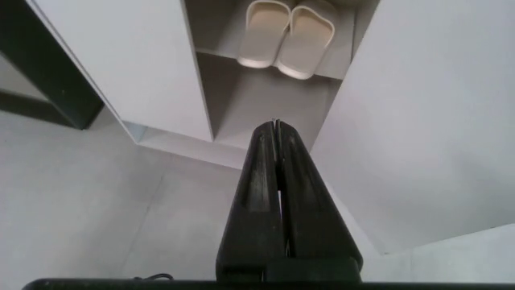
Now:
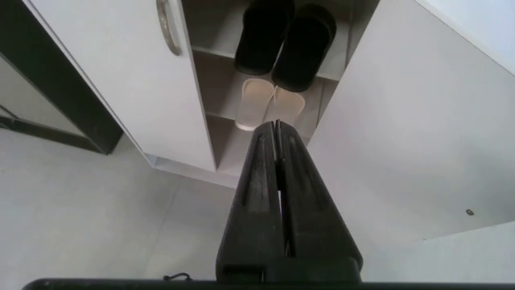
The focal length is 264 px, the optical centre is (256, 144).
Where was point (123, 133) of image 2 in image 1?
[104, 107]
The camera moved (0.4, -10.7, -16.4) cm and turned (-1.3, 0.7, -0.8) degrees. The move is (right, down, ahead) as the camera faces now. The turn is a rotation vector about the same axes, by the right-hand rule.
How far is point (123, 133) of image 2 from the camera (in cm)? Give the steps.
In image 1: (104, 107)
Lens distortion: small
With the camera's turn undone = (104, 107) rotated by (1.3, -0.7, 0.8) degrees = (100, 98)
Shift in y = 98 - 133 = -35 px
Pixels from centre = 98 - 144 = -46 px
Depth = (focal length · move down - pixels from centre · move ahead) / shift = (264 · (-10.7) - (-46) · (-16.4)) / (-35) = (-2824.8 - 754.4) / (-35) = -3579.2 / (-35) = 102.3 cm
